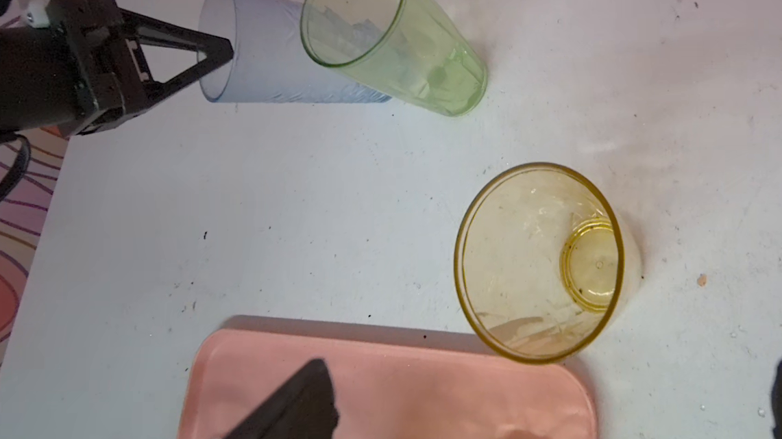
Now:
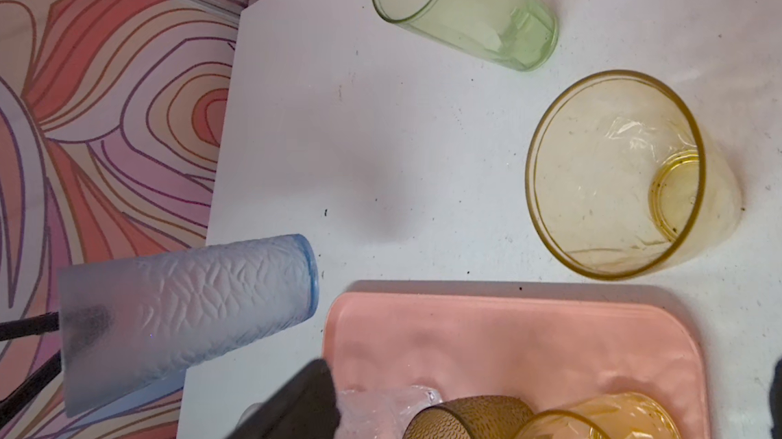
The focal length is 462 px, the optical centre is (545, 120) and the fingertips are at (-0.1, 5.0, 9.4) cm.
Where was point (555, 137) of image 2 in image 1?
[486, 212]
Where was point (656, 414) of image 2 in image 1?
out of view
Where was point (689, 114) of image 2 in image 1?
[604, 199]
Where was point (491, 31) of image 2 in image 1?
[422, 79]
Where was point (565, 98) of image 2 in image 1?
[500, 180]
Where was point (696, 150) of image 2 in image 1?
[609, 224]
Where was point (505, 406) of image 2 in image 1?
out of view
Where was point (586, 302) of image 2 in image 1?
[490, 356]
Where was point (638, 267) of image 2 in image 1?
[564, 351]
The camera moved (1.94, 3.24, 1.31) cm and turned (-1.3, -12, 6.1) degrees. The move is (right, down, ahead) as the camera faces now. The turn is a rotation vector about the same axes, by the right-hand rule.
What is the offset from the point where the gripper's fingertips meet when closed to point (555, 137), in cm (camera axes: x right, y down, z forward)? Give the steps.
Same point in image 1: (486, 212)
Lens distortion: small
Without the rotation = (486, 212) rotated by (1.3, 12, -6.1) degrees = (593, 201)
Shift in y = 201 - 137 = 64 px
Pixels from centre = 201 - 120 = 81 px
Depth = (focal length * move down - pixels from centre * move ahead) / shift = (462 * 3.24 - 81 * 1.31) / 64 = (1496.88 - 106.11) / 64 = 1390.77 / 64 = 21.7 cm
Right of the camera = (x - centre x) * depth / focal length = (555 - 545) * 21.7 / 462 = 0.5 cm
Down from the camera = (y - centre y) * depth / focal length = (137 - 120) * 21.7 / 462 = 0.8 cm
Offset = (right, down, depth) - fingertips = (0.5, 0.8, 21.7) - (-0.1, 5.0, 9.4) = (0.6, -4.2, 12.3) cm
Between the fingers? no
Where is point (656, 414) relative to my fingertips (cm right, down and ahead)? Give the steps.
Same point in image 1: out of view, so can't triangulate
Estimated depth: about 27.4 cm
Right of the camera: about 6.6 cm
Down from the camera: about 16.3 cm
Offset = (right, down, depth) - fingertips = (6.6, 16.3, 27.4) - (-0.1, 5.0, 9.4) = (6.7, 11.3, 18.0) cm
Between the fingers? no
